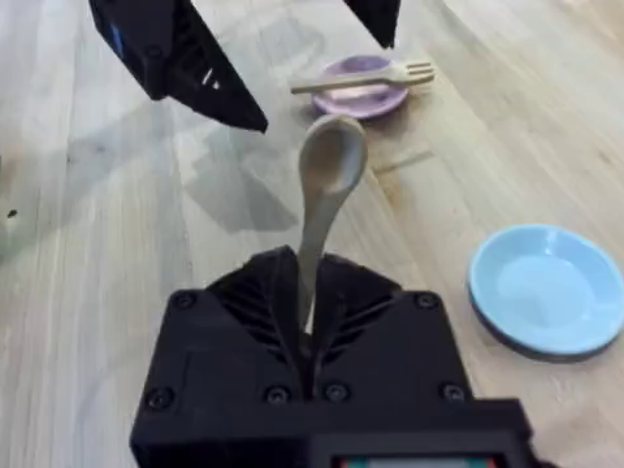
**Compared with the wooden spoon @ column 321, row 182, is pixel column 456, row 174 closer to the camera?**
Nope

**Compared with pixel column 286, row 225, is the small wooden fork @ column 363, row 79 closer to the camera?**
Nope

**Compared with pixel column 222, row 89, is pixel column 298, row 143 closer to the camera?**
Nope

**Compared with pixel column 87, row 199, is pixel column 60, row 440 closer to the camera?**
Yep

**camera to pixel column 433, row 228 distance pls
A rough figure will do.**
31cm

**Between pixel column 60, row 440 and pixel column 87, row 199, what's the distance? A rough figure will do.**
18cm

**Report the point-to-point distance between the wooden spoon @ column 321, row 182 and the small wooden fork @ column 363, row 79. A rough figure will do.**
23cm

